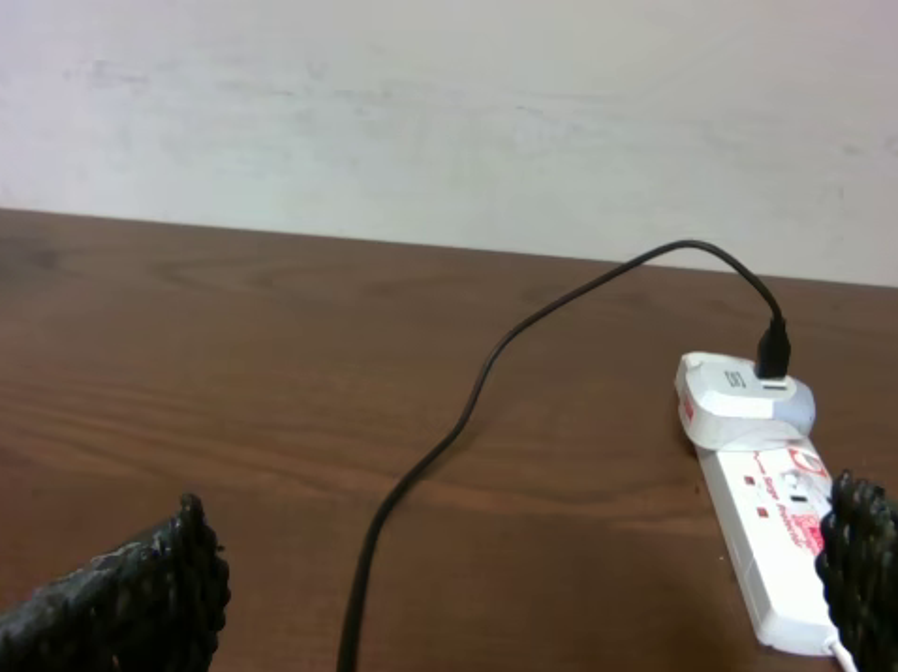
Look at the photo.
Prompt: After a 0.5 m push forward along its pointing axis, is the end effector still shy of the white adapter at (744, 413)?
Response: No.

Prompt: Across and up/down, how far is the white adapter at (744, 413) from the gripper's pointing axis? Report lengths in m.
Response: To line the gripper up with the white adapter at (744, 413) in its own frame, it should move 0.126 m to the right and 0.102 m down.

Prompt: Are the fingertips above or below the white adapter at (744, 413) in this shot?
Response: In the shot, the fingertips are below the white adapter at (744, 413).

